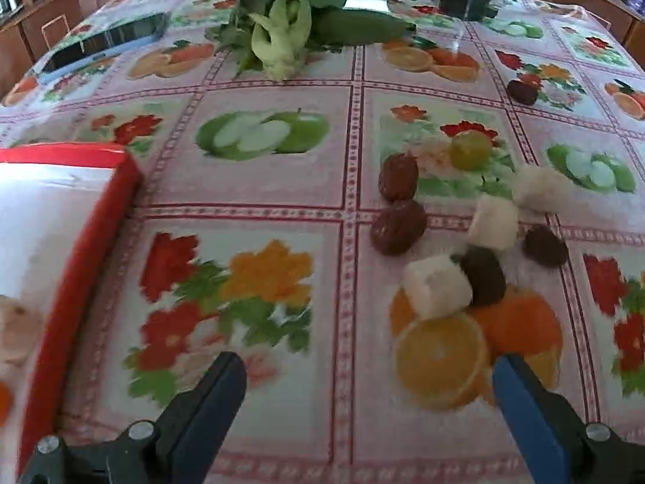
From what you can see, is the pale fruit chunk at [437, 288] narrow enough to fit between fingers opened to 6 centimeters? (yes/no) yes
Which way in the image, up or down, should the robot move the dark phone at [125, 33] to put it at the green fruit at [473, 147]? down
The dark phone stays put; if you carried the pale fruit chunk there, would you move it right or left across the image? left
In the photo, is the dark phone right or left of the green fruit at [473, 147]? left
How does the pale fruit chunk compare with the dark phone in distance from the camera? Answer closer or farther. closer
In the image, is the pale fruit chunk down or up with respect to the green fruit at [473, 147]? down
